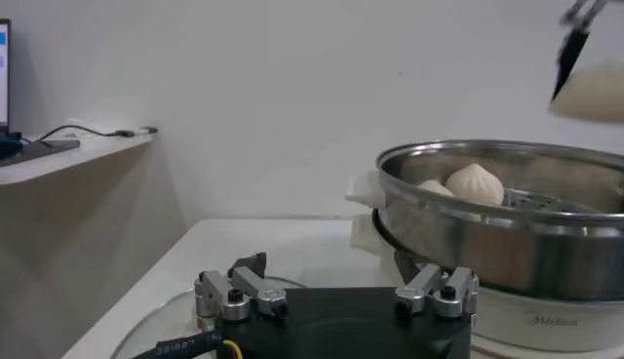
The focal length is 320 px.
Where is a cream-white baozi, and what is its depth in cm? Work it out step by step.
Position in the image: (475, 186)
Opposite edges: (449, 177), (503, 188)
Apparent size = √((503 - 449)² + (188 - 177)²) = 55 px
Real size ≈ 7.1 cm
Distance from the camera = focal length × real size / apparent size = 320 × 7.1 / 55 = 41.3 cm
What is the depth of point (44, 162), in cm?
47.8
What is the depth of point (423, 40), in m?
0.625
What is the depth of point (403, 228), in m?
0.321
